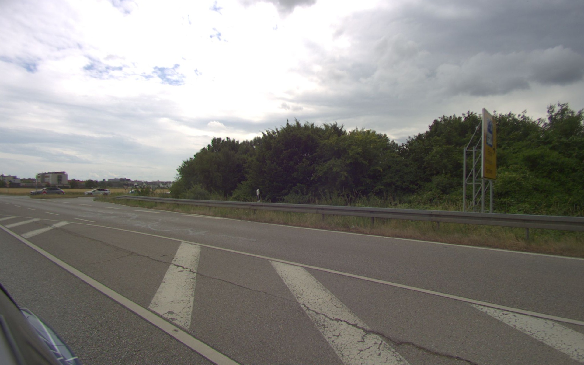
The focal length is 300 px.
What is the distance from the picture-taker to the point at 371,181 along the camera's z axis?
20.2 meters

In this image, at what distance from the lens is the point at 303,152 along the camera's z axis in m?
22.8

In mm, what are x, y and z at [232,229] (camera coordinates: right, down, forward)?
(-1884, 1603, 10374)

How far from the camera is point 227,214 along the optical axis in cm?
1467

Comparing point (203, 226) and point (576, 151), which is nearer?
point (203, 226)

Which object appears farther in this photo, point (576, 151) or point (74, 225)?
point (576, 151)

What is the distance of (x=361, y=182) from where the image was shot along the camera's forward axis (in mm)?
20631

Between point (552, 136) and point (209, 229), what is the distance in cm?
1775

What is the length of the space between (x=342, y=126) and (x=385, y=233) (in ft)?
62.3

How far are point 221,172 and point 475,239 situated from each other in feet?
93.0

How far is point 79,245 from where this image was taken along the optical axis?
7816 mm

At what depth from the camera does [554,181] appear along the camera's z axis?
14444 mm

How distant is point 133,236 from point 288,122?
18928mm

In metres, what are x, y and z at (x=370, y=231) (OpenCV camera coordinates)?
(2.54, 1.48, 9.28)

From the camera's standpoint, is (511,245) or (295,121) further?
(295,121)

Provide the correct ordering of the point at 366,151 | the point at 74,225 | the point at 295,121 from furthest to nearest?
the point at 295,121
the point at 366,151
the point at 74,225

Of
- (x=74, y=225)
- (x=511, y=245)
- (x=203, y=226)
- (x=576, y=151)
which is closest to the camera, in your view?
(x=511, y=245)

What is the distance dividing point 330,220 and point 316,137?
12.6m

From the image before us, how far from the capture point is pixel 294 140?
891 inches

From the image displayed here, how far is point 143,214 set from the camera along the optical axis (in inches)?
672

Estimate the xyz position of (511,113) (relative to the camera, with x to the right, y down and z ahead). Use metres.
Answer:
(14.27, -4.18, 19.32)

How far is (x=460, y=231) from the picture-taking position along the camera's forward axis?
8.29 meters

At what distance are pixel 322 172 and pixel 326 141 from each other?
7.50 feet
